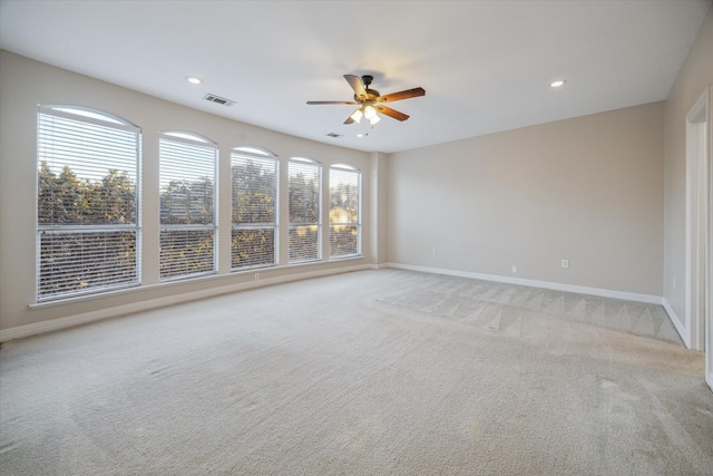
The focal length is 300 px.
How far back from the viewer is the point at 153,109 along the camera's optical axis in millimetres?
4020

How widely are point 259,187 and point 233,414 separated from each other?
4.15 metres

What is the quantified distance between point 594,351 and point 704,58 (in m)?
2.59

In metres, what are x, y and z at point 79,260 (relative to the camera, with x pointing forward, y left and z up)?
(3.47, 3.19, -0.26)

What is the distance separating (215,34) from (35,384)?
3101mm

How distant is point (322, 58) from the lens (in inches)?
120

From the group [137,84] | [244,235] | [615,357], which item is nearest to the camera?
[615,357]

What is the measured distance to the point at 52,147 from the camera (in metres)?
3.27

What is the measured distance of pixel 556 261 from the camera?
16.7 feet

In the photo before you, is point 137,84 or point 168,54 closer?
point 168,54

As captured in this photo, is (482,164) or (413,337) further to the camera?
(482,164)

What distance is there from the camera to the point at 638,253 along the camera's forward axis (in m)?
4.36

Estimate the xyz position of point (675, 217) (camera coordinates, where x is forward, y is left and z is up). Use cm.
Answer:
(347, -367, 23)

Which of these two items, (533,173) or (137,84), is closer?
(137,84)

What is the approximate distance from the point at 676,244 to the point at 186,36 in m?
5.52

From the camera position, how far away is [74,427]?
174 centimetres

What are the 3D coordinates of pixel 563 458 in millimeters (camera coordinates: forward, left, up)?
(1510, -1035, -1105)

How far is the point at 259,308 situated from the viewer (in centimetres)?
407

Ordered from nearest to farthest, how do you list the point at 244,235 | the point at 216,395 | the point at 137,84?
the point at 216,395, the point at 137,84, the point at 244,235

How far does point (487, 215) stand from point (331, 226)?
320 centimetres

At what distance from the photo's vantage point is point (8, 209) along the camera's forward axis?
298 centimetres

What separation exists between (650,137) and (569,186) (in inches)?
43.1

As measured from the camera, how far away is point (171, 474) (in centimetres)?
141
